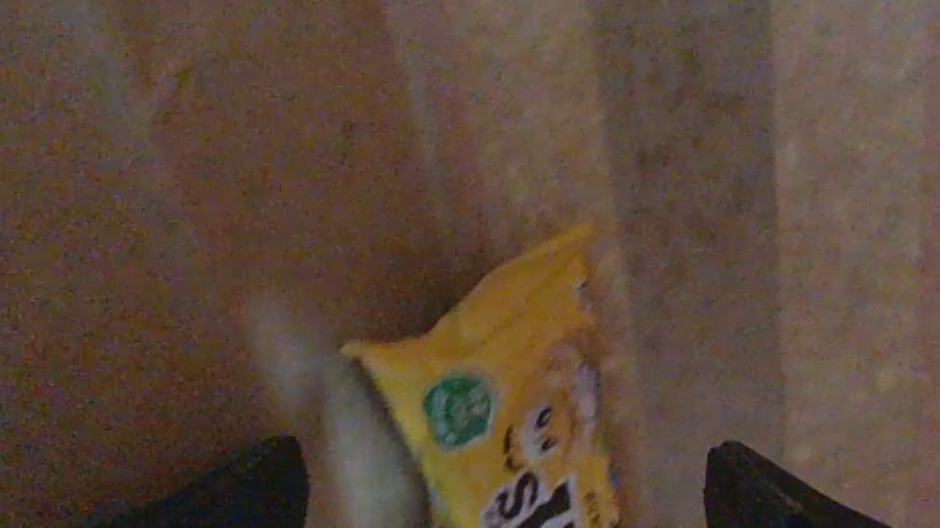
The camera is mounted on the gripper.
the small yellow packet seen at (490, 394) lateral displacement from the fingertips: Left 0.6 centimetres
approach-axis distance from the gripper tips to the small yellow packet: 1.4 centimetres
